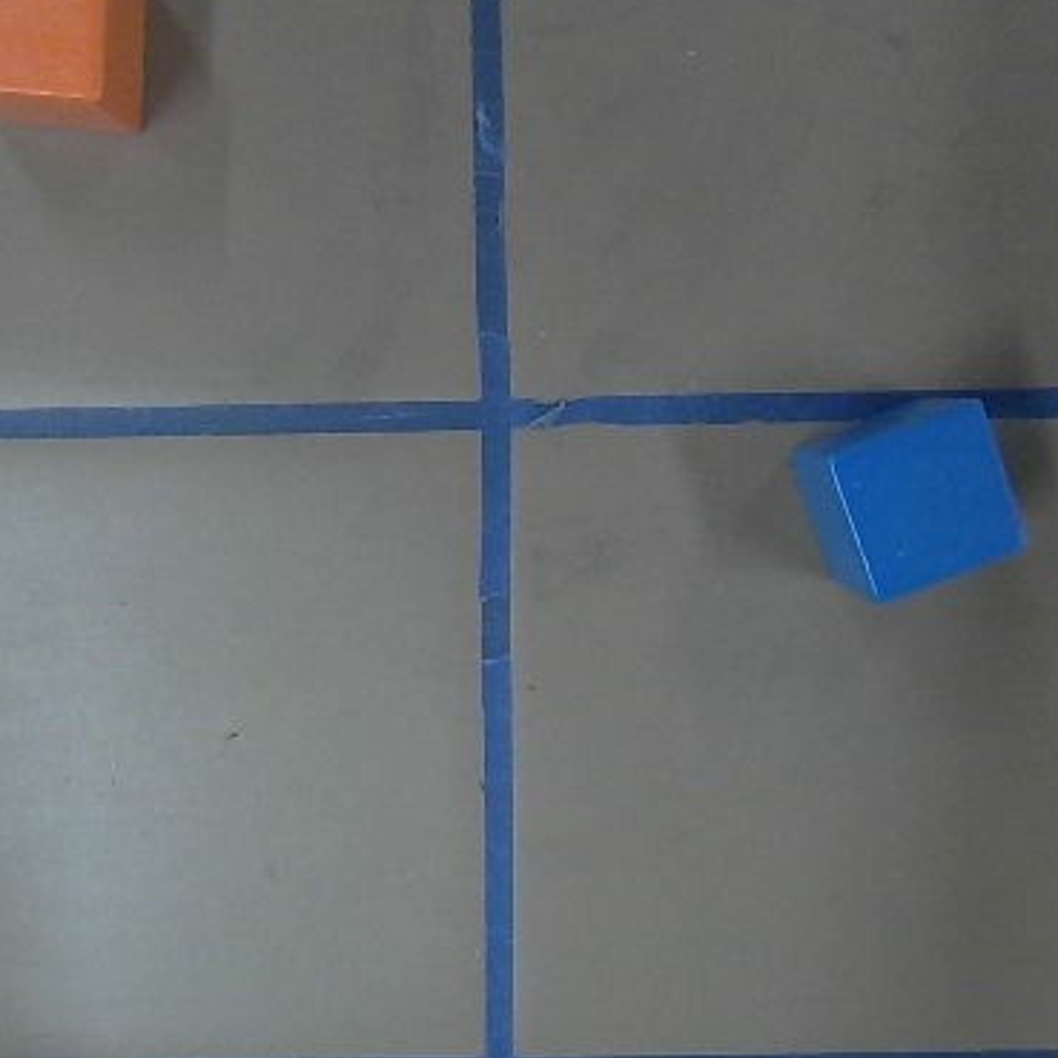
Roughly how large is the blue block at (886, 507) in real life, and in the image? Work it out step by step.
Real span: about 5.7 cm
Edges: (819, 532), (1002, 465)
Span in the image = sqrt((1002 - 819)^2 + (532 - 465)^2) = 195 px
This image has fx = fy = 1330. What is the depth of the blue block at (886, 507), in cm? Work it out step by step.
Distance from the camera = focal length * real span / span in the image = 1330 * 5.7 / 195 = 38.9 cm
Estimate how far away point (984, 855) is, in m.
0.47
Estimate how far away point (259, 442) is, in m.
0.45
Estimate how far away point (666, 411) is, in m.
0.44
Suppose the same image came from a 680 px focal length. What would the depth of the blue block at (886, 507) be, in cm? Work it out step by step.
Distance from the camera = focal length * real span / span in the image = 680 * 5.7 / 195 = 19.9 cm
